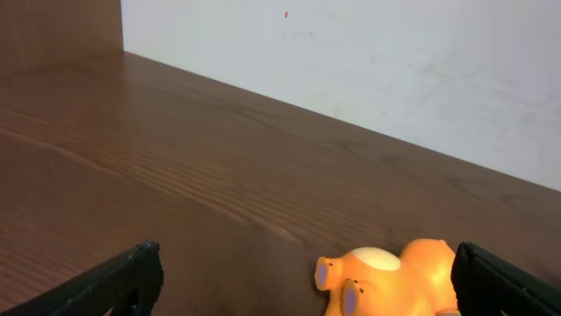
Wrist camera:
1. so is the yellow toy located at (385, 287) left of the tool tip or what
No
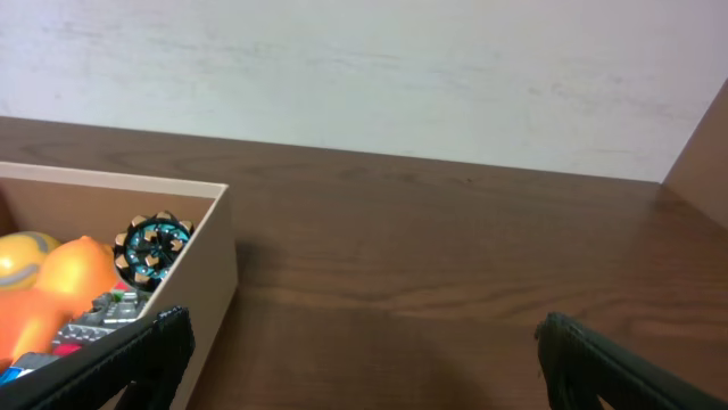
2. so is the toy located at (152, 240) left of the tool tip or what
Yes
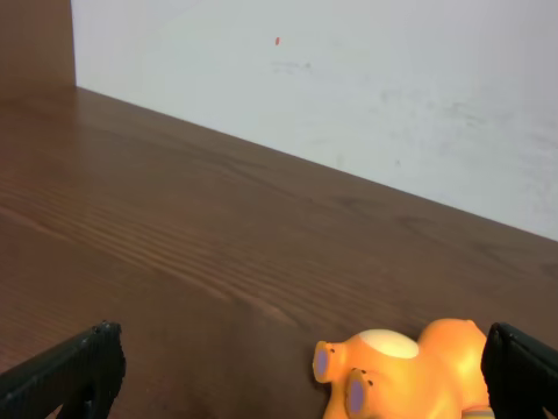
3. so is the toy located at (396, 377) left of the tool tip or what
No
